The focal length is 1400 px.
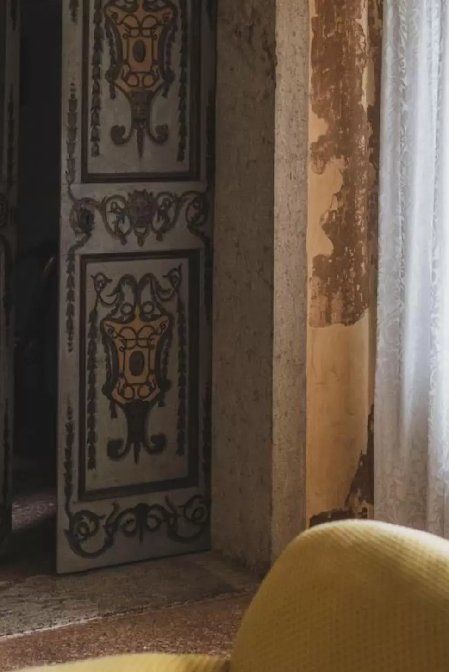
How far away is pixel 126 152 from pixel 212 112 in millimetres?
349

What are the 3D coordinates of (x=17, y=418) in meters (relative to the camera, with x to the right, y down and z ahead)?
(-0.93, 0.37, 6.26)

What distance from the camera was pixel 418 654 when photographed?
2.01 metres

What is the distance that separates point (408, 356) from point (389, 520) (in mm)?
536

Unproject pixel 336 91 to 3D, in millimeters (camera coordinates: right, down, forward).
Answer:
(363, -791, 4516)

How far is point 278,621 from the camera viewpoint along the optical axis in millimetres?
2224

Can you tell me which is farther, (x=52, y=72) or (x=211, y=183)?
(x=52, y=72)

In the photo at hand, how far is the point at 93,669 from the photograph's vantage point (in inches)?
87.8

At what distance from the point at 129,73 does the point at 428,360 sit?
4.63ft

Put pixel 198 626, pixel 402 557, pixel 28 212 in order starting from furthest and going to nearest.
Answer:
1. pixel 28 212
2. pixel 198 626
3. pixel 402 557

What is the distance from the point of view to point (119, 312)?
476cm

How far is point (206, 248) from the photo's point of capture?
192 inches

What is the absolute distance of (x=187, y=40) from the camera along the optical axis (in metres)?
4.75

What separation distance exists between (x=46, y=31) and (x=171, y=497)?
2267mm

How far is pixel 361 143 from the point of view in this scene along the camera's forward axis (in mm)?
4563

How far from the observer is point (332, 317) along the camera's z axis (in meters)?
4.60

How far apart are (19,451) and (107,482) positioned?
1.59 metres

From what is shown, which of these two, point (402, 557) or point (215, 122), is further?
point (215, 122)

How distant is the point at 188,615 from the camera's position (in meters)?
4.38

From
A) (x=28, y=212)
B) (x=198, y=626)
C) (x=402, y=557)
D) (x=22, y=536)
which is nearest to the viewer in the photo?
(x=402, y=557)

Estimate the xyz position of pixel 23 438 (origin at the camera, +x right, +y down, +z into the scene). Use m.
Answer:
(-0.91, 0.46, 6.28)

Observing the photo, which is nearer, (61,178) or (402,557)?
(402,557)

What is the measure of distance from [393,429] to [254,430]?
0.57 m
